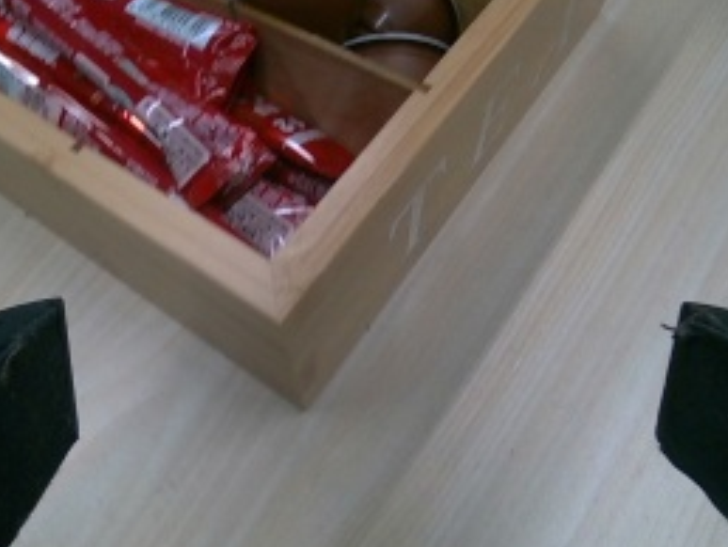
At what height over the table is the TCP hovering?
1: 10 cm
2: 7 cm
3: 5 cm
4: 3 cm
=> 1
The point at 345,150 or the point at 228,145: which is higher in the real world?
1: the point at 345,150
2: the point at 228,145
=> 2
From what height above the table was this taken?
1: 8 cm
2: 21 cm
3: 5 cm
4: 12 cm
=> 2
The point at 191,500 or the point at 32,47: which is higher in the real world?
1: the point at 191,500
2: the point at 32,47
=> 2
